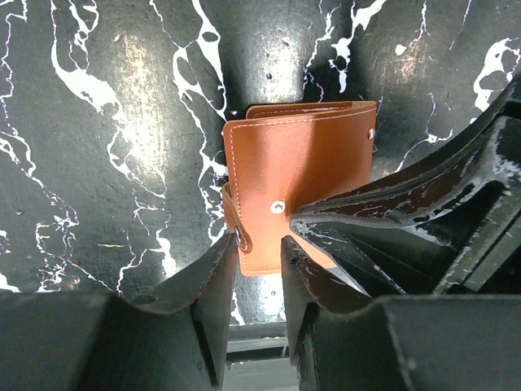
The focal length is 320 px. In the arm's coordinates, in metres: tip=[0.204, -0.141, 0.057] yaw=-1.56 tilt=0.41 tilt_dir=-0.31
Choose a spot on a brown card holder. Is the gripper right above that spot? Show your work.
Brown card holder: at (295, 155)
Going straight down, the gripper lands at: (250, 206)
Offset right in the image ~ 0.023 m
Offset up in the image ~ 0.030 m
Image right, in the arm's axes = (cos(yaw), sin(yaw)) = (cos(-1.56), sin(-1.56)) = (0.011, -1.000)
Image up, in the arm's axes = (-sin(yaw), cos(yaw)) = (1.000, 0.011)
Move = offset right * image right + offset up * image up = 0.023 * (0.011, -1.000) + 0.030 * (1.000, 0.011) = (0.030, -0.023) m
New position = tip + move = (0.204, -0.141) + (0.030, -0.023) = (0.234, -0.164) m
Distance to move = sqrt(0.030**2 + (-0.023)**2) = 0.038 m
Lined up (within 0.02 m)? 0.038 >= 0.02, so no
